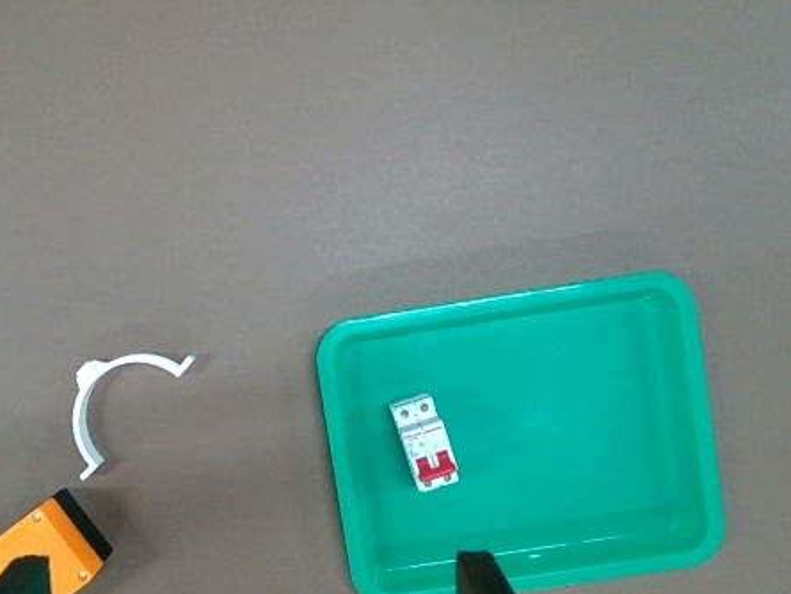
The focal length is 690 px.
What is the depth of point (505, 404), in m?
0.628
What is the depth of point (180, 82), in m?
0.624
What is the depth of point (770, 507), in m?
0.624
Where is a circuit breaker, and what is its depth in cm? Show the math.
Position in the image: (423, 443)
Edge pixels: (411, 399), (440, 487)
Span in the image = √((440 - 411)² + (487 - 399)²) = 93 px
Real span ≈ 7.7 cm
Depth = focal length × real span / span in the image = 690 × 7.7 / 93 = 57.1 cm
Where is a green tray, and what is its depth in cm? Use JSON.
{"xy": [614, 422], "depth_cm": 62.4}
